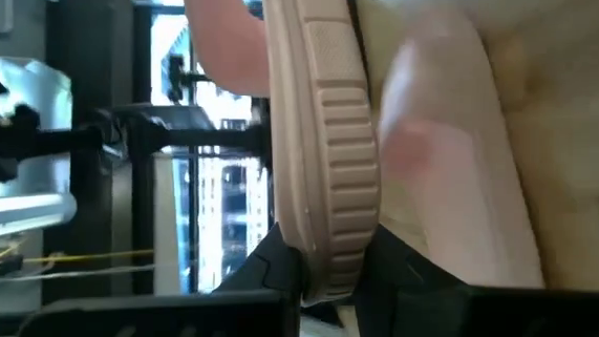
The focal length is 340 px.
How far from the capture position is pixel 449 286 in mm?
61

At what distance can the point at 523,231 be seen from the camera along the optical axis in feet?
0.624

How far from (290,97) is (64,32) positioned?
13.999ft

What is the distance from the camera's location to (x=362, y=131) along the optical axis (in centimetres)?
7.8

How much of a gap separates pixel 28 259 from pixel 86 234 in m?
0.486

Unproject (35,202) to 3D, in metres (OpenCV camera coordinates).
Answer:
(-1.556, 0.198, 1.956)

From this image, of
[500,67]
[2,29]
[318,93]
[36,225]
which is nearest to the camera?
[318,93]

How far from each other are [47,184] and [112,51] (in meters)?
1.462

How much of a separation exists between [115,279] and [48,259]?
0.613 m

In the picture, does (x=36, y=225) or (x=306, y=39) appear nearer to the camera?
(x=306, y=39)

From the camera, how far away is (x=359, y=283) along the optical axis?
0.274 ft

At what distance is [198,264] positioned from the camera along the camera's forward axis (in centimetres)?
345.0

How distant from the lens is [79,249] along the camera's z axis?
10.513ft

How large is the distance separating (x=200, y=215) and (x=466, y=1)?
3.470 meters

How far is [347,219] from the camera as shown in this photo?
77mm

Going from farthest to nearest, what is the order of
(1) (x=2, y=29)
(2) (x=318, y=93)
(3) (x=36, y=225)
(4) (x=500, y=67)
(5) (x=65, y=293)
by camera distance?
(5) (x=65, y=293)
(1) (x=2, y=29)
(3) (x=36, y=225)
(4) (x=500, y=67)
(2) (x=318, y=93)

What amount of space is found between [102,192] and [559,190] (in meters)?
3.736

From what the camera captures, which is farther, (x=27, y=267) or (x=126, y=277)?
(x=126, y=277)

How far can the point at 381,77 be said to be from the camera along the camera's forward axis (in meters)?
0.435

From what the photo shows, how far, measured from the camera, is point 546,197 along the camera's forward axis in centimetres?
18.9

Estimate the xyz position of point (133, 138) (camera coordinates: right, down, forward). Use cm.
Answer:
(-32.0, -5.9, 64.7)

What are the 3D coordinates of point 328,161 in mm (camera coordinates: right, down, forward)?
(7, -2, 76)

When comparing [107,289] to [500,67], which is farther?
[107,289]
